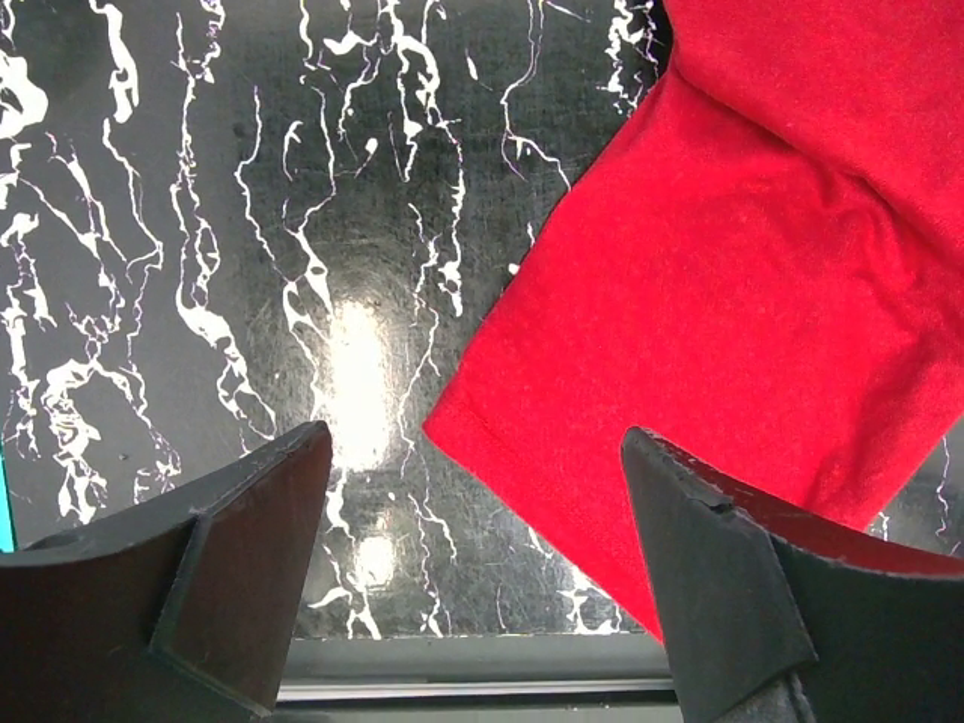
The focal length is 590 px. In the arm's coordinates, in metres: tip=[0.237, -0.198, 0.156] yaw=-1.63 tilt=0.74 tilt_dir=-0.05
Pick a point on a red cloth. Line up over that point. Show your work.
Red cloth: pixel (741, 289)
Going straight down, the gripper lands at: (482, 369)
Error right in the picture ≈ 0.122 m
Error up in the picture ≈ 0.040 m
Picture right, in the arm's axes = (cos(yaw), sin(yaw)) = (cos(-1.63), sin(-1.63)) = (-0.059, -0.998)
Picture up, in the arm's axes = (-sin(yaw), cos(yaw)) = (0.998, -0.059)
Move = error right * picture right + error up * picture up = 0.122 * (-0.059, -0.998) + 0.040 * (0.998, -0.059) = (0.033, -0.124) m
Target = tip + move = (0.237, -0.198) + (0.033, -0.124) = (0.270, -0.322) m
Distance to move = sqrt(0.033^2 + (-0.124)^2) = 0.128 m
Lined up to begin with (within 0.02 m)? 0.128 >= 0.02, so no
